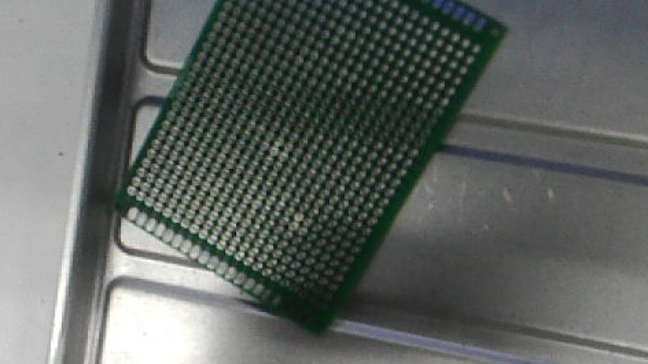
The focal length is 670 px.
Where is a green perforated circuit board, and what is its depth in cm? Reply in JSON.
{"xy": [331, 70], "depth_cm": 15.5}
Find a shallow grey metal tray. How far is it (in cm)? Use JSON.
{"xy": [563, 241], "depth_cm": 15.1}
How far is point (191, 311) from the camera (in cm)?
16.7
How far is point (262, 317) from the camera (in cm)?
16.4
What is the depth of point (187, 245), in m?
0.17
